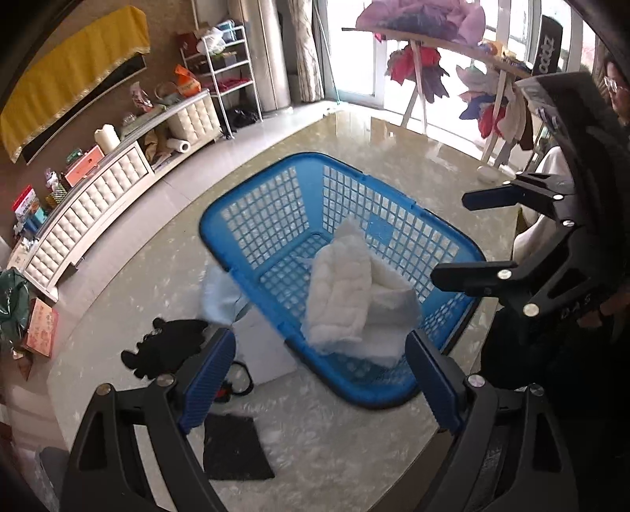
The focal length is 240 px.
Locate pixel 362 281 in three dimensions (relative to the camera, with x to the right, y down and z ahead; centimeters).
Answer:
(4.7, 1.8, 25.1)

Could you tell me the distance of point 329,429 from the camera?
9.12 inches

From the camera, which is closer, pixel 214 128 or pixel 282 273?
pixel 282 273

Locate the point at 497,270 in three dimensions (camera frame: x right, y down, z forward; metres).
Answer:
(0.098, 0.004, 0.105)

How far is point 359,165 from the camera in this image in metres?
0.49

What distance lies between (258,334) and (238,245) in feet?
0.39

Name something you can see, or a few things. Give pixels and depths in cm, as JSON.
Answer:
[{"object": "white box", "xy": [268, 355], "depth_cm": 28.8}, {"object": "pale blue cloth", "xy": [221, 295], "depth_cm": 32.9}, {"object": "folded white fluffy cloth", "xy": [343, 295], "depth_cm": 24.5}, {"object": "dark cloth", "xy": [232, 449], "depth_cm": 21.5}, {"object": "blue plastic laundry basket", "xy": [252, 213], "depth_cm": 28.9}, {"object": "black soft toy", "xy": [165, 347], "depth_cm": 24.7}]

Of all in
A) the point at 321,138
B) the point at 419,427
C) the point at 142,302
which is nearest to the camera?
the point at 419,427

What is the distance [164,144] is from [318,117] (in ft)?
3.86

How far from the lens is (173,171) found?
1356mm

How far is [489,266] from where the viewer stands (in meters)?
0.11

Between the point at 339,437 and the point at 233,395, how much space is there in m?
0.14

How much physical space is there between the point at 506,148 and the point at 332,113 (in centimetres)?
63.2

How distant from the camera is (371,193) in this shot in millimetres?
269

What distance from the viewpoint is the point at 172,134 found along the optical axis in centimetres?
137.3

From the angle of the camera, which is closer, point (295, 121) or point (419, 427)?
point (419, 427)

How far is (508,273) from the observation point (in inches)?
3.84

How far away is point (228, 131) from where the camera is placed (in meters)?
1.47
